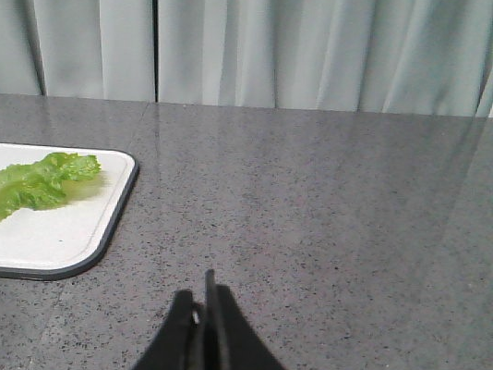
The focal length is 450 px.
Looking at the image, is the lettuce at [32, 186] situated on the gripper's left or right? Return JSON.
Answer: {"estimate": "left"}
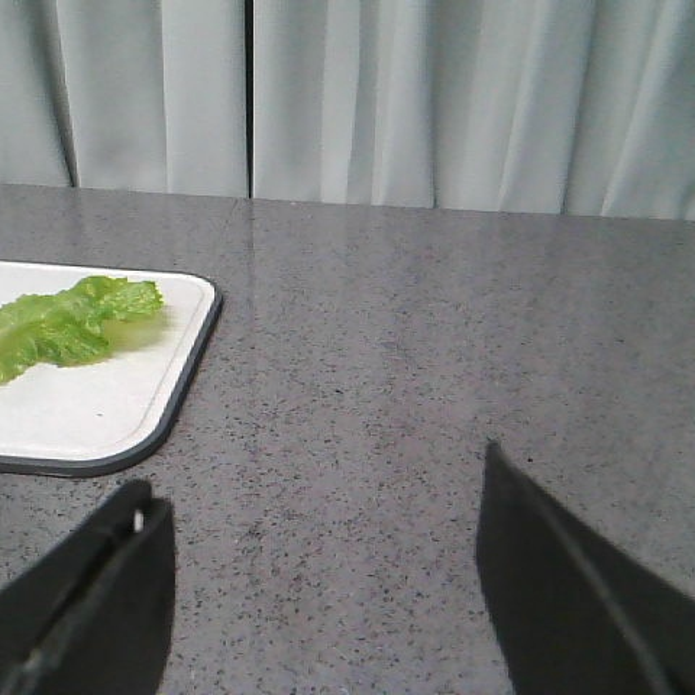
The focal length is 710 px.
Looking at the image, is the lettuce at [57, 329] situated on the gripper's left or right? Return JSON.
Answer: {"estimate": "left"}
